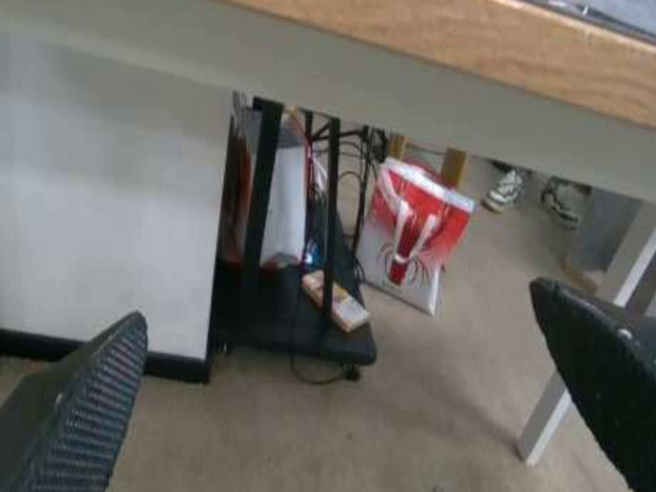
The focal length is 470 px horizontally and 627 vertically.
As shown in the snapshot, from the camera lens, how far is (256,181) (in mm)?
1000

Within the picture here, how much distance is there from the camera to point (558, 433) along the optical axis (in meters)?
1.261

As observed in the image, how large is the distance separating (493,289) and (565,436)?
58.2 centimetres

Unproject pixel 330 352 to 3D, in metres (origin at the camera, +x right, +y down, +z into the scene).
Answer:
(0.006, 0.197, 1.130)

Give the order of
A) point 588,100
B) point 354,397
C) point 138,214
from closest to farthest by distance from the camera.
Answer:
1. point 588,100
2. point 138,214
3. point 354,397

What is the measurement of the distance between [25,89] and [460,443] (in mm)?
1071

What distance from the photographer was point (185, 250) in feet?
2.989

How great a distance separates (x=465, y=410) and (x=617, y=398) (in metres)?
1.209

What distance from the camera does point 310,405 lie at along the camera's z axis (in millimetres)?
1078

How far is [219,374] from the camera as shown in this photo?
41.95 inches

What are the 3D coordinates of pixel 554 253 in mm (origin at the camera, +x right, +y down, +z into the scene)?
(1045, 28, 2200)

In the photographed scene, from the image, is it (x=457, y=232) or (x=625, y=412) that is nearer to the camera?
(x=625, y=412)

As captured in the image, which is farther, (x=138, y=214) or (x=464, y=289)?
(x=464, y=289)

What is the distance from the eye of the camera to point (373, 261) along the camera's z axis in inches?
59.13

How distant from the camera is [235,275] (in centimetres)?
122.8

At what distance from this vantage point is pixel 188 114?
2.677ft

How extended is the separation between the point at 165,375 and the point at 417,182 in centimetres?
85.1

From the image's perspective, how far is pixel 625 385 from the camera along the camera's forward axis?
0.088 metres

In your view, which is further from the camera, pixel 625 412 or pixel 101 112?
pixel 101 112

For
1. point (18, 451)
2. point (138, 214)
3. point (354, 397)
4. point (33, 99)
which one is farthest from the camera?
point (354, 397)

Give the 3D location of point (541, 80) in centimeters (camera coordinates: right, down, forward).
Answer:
(7.8, -4.5, 17.6)

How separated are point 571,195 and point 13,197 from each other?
2.711m

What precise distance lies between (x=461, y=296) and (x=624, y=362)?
164.1cm
